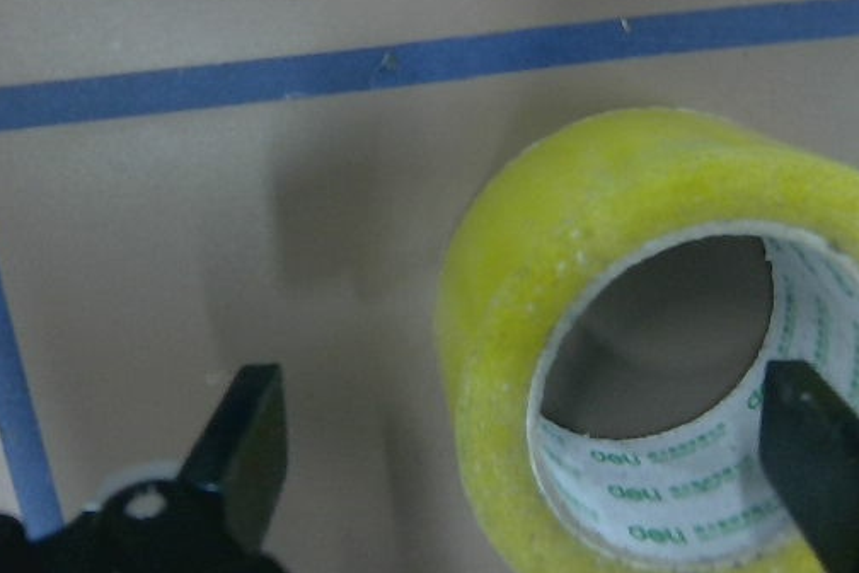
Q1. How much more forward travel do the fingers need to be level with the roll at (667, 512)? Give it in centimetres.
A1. 2.3

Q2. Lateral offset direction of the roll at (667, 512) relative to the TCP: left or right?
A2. right

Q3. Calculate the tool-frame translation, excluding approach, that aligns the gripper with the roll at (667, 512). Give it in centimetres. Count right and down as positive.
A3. (3.6, 4.4)

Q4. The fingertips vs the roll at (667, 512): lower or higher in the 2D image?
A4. higher

